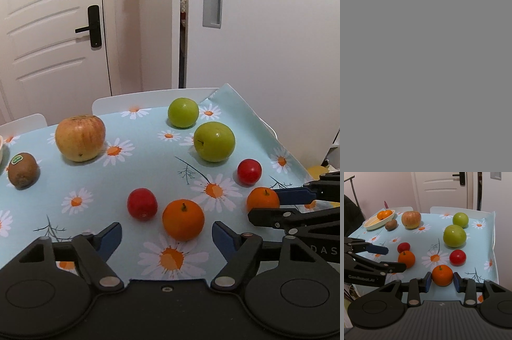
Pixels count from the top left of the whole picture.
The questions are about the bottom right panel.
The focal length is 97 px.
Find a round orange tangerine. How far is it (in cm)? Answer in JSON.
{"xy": [442, 275], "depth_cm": 13.4}
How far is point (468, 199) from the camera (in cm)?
107.8
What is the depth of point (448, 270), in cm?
13.9
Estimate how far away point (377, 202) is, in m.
0.828
